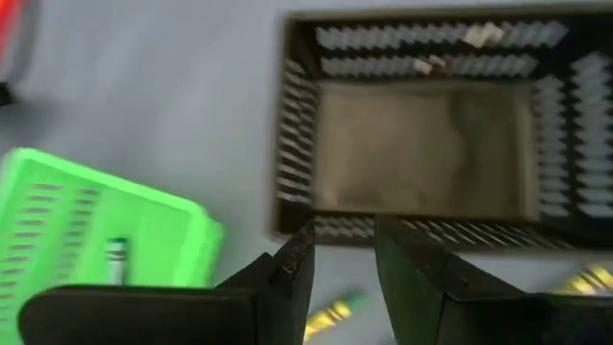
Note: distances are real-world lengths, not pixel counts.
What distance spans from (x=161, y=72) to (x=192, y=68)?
2.4 centimetres

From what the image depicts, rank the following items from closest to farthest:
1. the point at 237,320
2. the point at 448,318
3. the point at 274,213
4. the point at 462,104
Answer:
the point at 237,320, the point at 448,318, the point at 274,213, the point at 462,104

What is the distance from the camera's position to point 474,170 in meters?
0.183

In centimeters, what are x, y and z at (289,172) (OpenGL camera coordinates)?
(-1.0, 0.2, -16.2)

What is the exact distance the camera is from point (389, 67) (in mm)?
189

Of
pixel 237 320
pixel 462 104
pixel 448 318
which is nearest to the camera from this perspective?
pixel 237 320

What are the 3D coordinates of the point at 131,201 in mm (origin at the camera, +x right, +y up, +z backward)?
(-121, -18, -210)

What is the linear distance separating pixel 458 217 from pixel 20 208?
0.246m

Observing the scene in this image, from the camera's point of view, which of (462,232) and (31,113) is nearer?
(462,232)

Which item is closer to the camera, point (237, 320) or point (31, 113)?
point (237, 320)

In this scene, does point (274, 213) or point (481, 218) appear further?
point (481, 218)

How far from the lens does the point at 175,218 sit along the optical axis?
0.205 m

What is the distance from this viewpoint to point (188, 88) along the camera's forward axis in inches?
8.57

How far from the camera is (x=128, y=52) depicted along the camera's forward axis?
0.228 metres

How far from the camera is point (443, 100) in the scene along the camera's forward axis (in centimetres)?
19.0

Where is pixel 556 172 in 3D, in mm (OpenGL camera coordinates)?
(135, 2, -168)

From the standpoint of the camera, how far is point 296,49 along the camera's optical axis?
16.9 centimetres

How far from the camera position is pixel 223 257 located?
0.200 m

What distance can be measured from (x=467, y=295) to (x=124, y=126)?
0.780 ft

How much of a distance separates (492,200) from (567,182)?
0.036m

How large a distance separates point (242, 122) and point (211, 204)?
0.193 ft

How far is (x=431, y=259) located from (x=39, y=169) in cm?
20.4

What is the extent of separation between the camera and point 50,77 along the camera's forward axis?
23.5 cm
